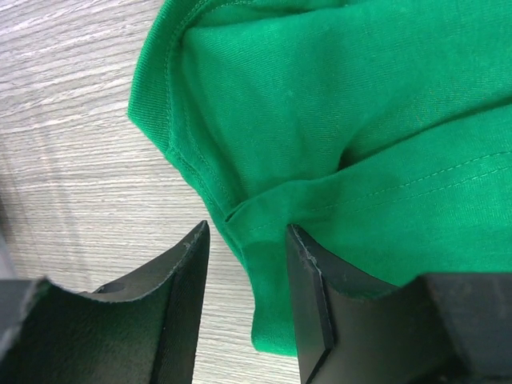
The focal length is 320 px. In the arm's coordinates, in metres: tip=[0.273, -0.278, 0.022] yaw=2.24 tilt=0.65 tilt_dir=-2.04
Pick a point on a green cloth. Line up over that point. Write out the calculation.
Green cloth: pixel (349, 120)
Spot straight below the gripper: (249, 232)
Error right in the picture ≈ 0.041 m
Error up in the picture ≈ 0.054 m
Picture right, in the arm's axes = (cos(yaw), sin(yaw)) = (cos(2.24), sin(2.24)) = (-0.620, 0.784)
Picture up, in the arm's axes = (-sin(yaw), cos(yaw)) = (-0.784, -0.620)
Move = error right * picture right + error up * picture up = 0.041 * (-0.620, 0.784) + 0.054 * (-0.784, -0.620) = (-0.068, -0.001) m
New position = tip + move = (0.273, -0.278) + (-0.068, -0.001) = (0.205, -0.279) m
Length of the move = sqrt((-0.068)^2 + (-0.001)^2) = 0.068 m
Lined up before moving (within 0.02 m)? 0.068 >= 0.02, so no
